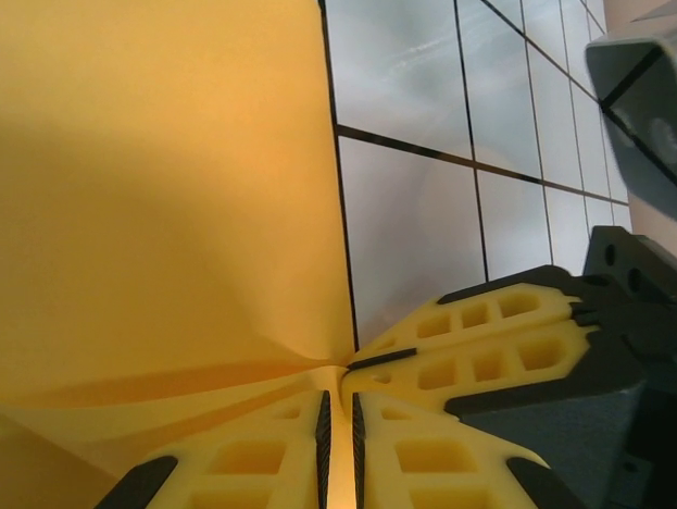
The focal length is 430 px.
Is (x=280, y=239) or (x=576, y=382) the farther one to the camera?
(x=280, y=239)

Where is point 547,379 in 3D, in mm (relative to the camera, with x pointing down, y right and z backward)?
(27, 45, -92)

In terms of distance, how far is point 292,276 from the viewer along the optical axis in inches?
4.79

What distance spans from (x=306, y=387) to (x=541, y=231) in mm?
214

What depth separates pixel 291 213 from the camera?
0.407 feet

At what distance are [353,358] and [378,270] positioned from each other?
3.3 cm

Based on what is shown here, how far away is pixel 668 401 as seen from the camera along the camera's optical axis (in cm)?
8.9

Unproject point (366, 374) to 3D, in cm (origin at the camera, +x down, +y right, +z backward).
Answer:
(3.4, 0.8, -12.1)

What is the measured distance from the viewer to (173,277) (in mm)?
96

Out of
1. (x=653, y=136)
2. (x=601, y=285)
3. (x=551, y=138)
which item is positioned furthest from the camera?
(x=551, y=138)

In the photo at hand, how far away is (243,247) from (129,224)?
0.029 metres

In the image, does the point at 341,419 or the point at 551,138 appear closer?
the point at 341,419

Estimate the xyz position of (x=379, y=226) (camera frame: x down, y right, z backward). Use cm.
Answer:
(-1.0, 1.5, -15.3)

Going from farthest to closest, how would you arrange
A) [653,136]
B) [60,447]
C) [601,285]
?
1. [601,285]
2. [653,136]
3. [60,447]

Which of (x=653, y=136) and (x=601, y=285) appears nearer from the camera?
(x=653, y=136)

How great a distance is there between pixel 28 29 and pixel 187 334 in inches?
2.67

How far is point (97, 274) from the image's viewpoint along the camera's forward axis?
0.279 feet

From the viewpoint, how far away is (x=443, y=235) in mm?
185

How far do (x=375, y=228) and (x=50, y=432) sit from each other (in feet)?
0.351

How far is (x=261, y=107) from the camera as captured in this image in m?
0.120

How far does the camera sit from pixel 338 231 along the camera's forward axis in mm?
137

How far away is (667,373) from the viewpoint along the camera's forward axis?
8.6 cm
